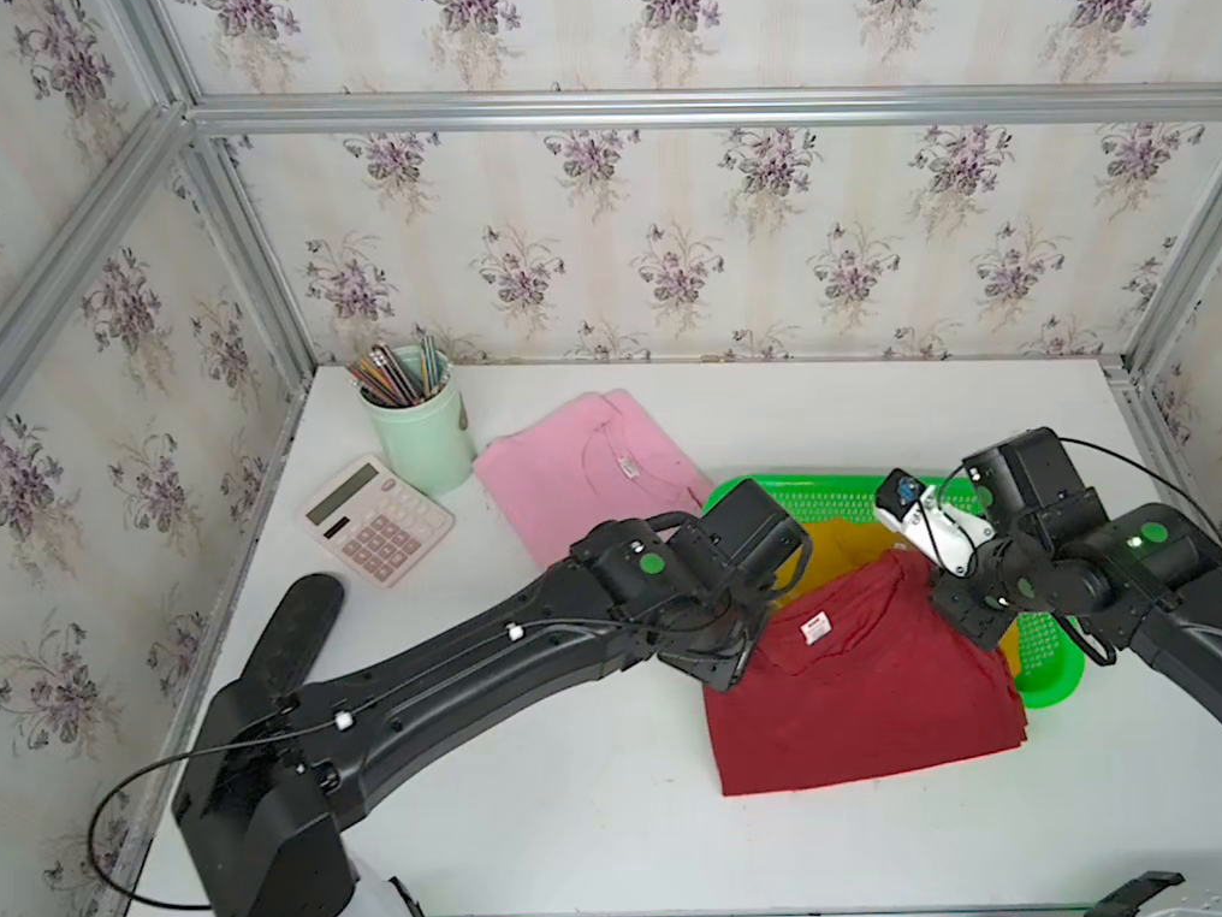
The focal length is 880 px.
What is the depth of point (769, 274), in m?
1.172
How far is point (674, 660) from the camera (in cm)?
70.0
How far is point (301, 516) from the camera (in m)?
1.026
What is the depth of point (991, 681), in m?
0.781
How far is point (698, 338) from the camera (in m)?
1.247
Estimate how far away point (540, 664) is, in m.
0.485
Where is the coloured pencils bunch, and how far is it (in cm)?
(384, 378), 102.5 cm
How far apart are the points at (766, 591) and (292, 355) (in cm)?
84.2
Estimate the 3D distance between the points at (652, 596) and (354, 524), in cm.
63.7
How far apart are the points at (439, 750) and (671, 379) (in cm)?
83.0
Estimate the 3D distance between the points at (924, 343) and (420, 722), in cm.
98.2
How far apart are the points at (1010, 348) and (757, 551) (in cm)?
81.7
